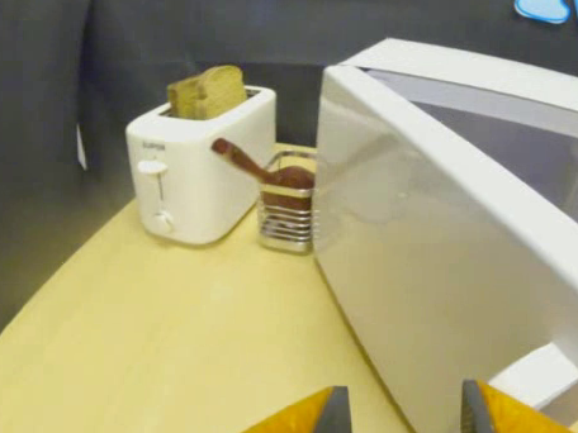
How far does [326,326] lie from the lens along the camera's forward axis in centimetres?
42.8

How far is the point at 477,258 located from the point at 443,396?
4.88 inches

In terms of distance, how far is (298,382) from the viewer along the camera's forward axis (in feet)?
1.191

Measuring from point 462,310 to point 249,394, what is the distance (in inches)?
9.50

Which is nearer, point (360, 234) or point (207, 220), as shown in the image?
point (360, 234)

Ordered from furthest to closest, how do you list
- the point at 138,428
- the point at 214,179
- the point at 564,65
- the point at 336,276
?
1. the point at 564,65
2. the point at 214,179
3. the point at 336,276
4. the point at 138,428

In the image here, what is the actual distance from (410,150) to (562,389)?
0.574ft

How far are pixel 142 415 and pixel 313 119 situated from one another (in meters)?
0.710

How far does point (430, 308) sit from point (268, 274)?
29.2 centimetres

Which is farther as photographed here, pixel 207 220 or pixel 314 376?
pixel 207 220

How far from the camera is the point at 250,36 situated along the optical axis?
2.480 ft

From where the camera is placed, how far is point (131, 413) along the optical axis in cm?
32.3

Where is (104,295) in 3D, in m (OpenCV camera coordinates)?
(-0.237, 0.106, 0.461)

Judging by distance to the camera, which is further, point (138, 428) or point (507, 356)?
point (138, 428)

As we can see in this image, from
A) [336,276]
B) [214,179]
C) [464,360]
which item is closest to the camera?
[464,360]

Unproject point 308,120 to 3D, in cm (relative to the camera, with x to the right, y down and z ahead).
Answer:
(3.5, -23.1, 84.7)

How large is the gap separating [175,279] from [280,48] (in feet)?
1.821

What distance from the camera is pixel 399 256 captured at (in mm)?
268

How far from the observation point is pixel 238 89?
0.582 m

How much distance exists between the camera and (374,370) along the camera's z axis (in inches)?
14.61

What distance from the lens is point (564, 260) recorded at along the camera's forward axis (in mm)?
130

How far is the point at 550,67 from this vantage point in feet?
2.251

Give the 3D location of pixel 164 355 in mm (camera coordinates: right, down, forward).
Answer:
(-139, 158, 388)
